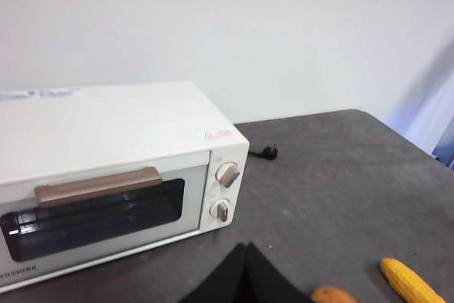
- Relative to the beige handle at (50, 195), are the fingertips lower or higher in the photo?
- Lower
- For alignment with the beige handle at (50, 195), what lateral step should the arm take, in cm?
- Left by 20.7 cm
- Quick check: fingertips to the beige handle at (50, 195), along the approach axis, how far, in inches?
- Approx. 9.5 in
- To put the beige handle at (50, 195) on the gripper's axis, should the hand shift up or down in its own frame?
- Down
